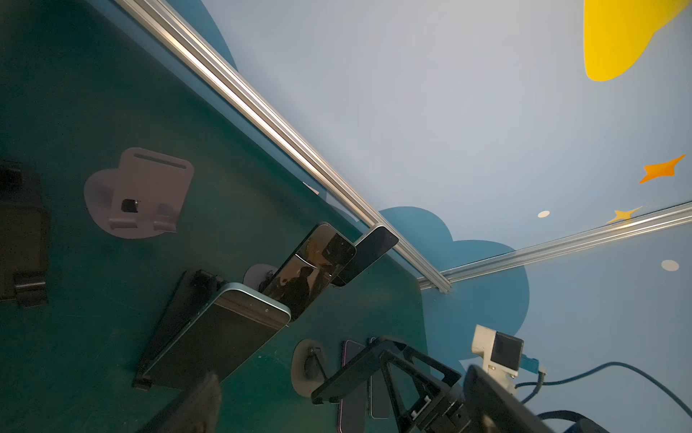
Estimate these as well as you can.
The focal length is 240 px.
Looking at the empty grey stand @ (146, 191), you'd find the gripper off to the right in this shot.
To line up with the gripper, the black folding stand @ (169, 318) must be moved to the right in this image.
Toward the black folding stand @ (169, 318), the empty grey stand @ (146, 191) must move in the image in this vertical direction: down.
